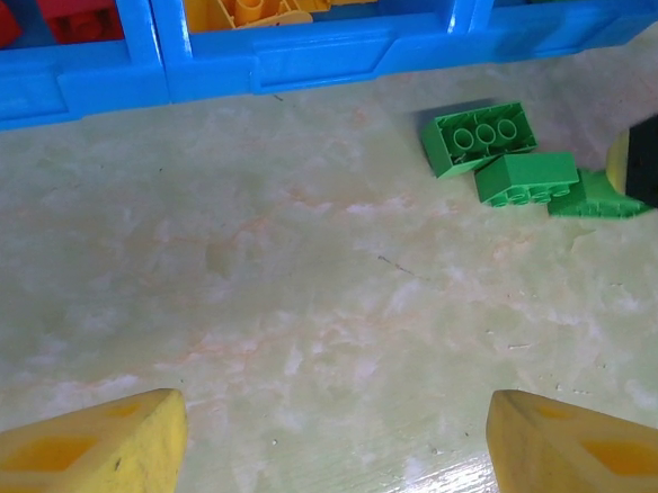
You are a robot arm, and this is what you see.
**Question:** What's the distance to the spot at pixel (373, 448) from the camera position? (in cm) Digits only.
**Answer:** 23

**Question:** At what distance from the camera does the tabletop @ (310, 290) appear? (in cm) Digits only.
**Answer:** 24

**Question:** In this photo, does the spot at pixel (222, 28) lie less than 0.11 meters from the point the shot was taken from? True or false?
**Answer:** False

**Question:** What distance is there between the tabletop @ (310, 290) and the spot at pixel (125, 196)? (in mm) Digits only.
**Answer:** 107

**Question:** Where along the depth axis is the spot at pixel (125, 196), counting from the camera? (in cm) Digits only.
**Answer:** 23

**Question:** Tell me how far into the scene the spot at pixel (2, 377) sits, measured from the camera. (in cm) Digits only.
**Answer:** 20

